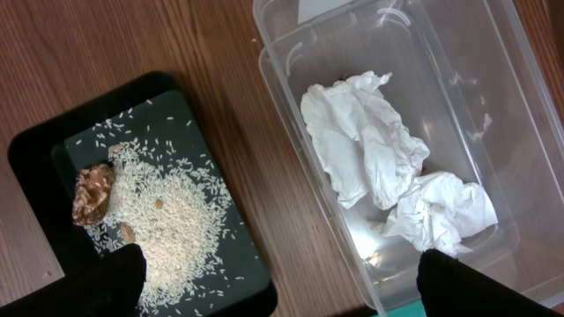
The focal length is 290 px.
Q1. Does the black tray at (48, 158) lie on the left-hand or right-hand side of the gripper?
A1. Left.

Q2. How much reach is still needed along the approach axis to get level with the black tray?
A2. 0.209 meters.

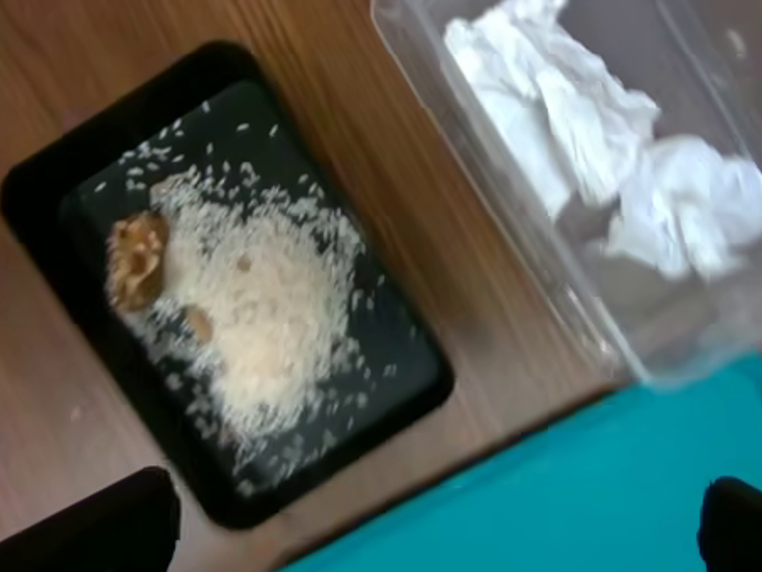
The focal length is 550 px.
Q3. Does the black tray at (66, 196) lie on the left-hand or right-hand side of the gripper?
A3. Left.

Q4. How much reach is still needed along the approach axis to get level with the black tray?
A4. 0.297 meters.

